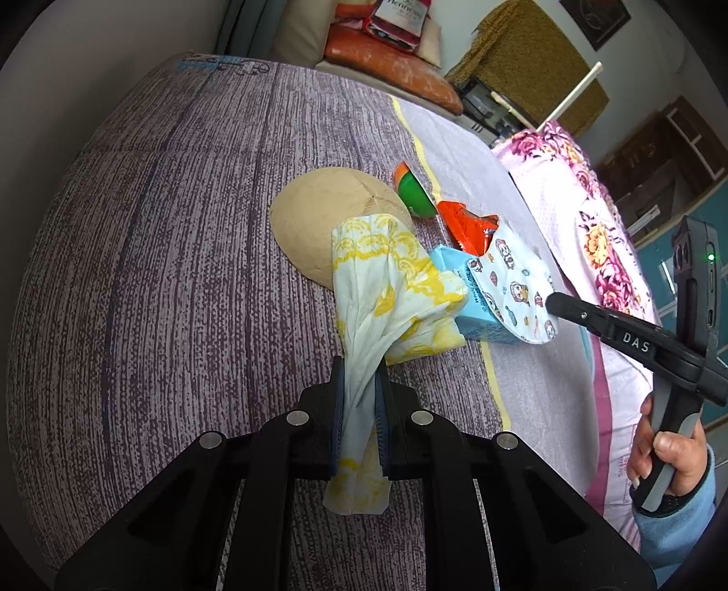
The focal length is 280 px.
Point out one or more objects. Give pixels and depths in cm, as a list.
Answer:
- mask (514, 282): 18.6 cm
- crumpled yellow-and-white wrapper (387, 282): 12.3 cm
- tan round disc (328, 218): 15.2 cm
- purple bedspread (181, 272): 12.9 cm

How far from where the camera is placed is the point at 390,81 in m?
0.81

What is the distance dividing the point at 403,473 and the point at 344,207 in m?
0.14

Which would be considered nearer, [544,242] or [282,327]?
[282,327]

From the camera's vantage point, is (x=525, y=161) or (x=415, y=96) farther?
(x=415, y=96)

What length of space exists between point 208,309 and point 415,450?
11.6cm

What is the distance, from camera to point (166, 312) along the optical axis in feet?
0.39

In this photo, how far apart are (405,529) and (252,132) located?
0.993 feet

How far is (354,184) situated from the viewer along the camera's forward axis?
0.16m

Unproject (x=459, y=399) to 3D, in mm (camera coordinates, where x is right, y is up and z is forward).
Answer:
(70, -70, 171)

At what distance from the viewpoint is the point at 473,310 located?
159mm

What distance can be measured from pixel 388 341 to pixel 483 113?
183.7 cm

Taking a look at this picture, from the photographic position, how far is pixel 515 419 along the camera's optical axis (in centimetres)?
18.6

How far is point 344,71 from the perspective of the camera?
762mm

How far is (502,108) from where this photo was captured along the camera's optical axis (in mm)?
1205

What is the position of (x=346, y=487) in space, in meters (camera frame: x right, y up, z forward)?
(-0.004, -0.075, 0.092)

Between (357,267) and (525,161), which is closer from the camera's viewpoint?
(357,267)

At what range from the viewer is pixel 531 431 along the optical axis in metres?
0.19
